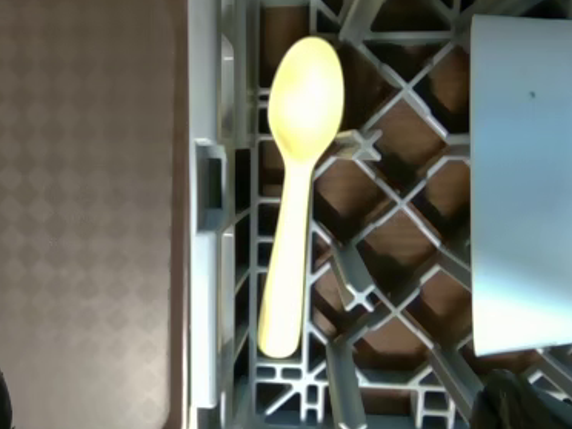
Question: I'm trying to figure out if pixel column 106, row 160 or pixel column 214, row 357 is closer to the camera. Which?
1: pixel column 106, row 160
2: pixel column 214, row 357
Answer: 2

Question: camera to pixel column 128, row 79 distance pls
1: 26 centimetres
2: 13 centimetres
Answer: 1

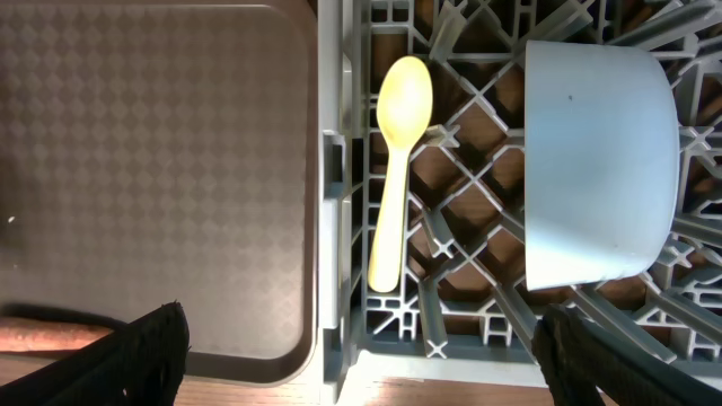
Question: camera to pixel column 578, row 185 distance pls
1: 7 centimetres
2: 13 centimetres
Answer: 2

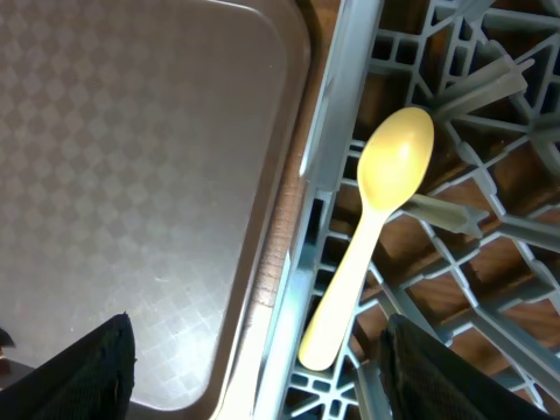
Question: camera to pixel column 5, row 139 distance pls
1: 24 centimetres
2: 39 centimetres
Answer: 1

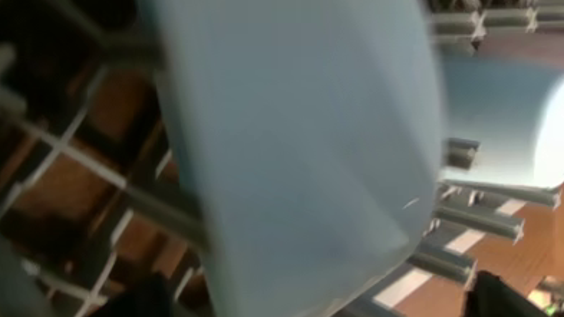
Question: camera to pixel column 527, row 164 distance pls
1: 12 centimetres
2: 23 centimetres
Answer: 2

